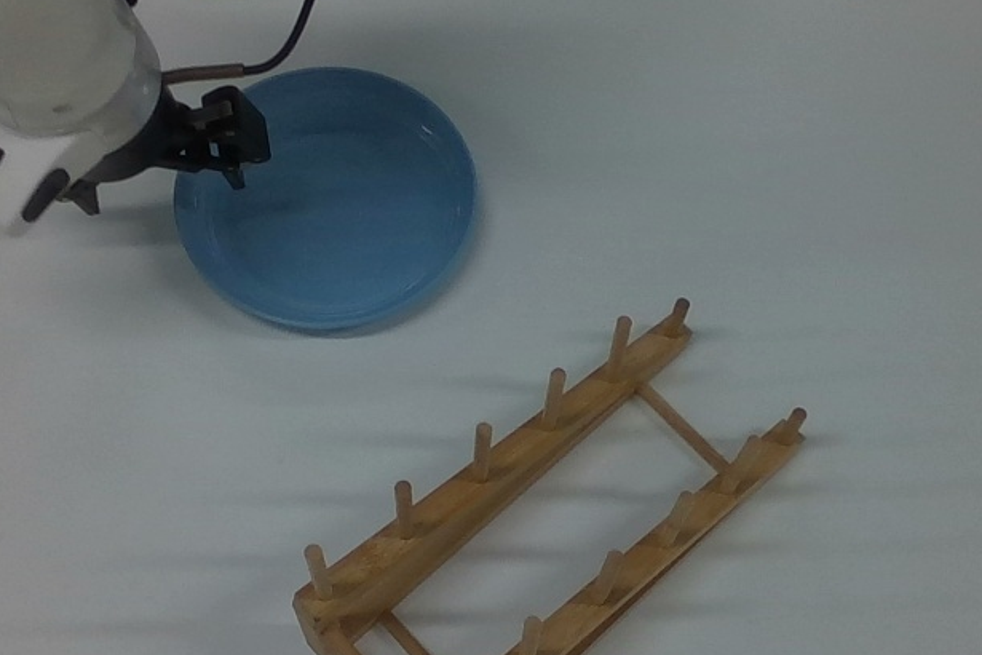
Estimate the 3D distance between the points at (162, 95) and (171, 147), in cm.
5.8
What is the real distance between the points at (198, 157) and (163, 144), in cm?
5.7
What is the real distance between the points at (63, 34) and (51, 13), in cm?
1.6
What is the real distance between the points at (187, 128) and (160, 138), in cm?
3.6
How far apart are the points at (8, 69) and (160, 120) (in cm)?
14.9
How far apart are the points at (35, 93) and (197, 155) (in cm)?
19.8
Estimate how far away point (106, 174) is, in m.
0.770
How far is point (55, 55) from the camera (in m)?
0.620
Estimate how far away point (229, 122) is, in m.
0.803
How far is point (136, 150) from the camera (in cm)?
75.6
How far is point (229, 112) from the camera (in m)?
0.805
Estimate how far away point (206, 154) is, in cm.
84.0
